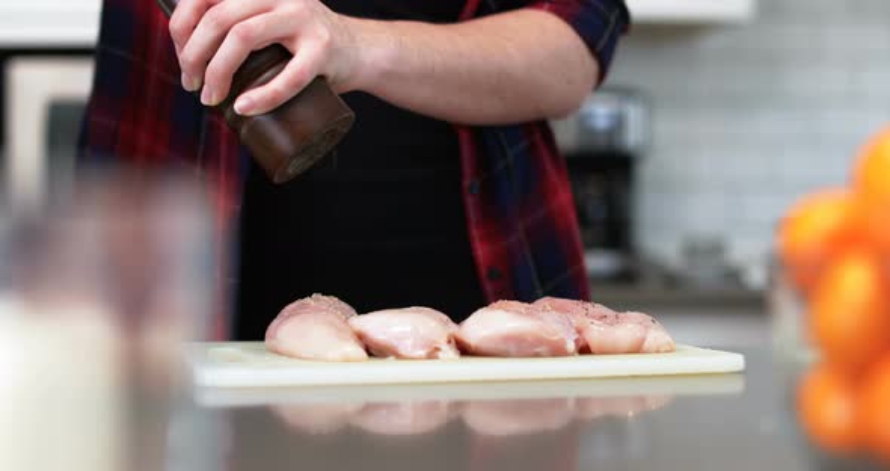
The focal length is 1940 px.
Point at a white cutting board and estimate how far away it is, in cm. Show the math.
Pixel: (462, 369)
Endpoints: (195, 369), (742, 364)
Size in the image = sqrt((742 - 195)^2 + (369 - 364)^2) = 547 px
Actual size ≈ 42.5 cm
Depth = focal length * actual size / size in the image = 1940 * 42.5 / 547 = 150.7 cm
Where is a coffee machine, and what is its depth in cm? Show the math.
Pixel: (607, 177)
Endpoints: (605, 89), (608, 281)
Size in the image = sqrt((608 - 605)^2 + (281 - 89)^2) = 192 px
Actual size ≈ 36.3 cm
Depth = focal length * actual size / size in the image = 1940 * 36.3 / 192 = 366.8 cm
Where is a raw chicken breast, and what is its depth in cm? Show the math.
Pixel: (611, 328)
Endpoints: (534, 304), (673, 347)
Size in the image = sqrt((673 - 534)^2 + (347 - 304)^2) = 145 px
Actual size ≈ 12.2 cm
Depth = focal length * actual size / size in the image = 1940 * 12.2 / 145 = 163.2 cm
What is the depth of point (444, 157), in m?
2.236
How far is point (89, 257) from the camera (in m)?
1.033
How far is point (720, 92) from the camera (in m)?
4.058
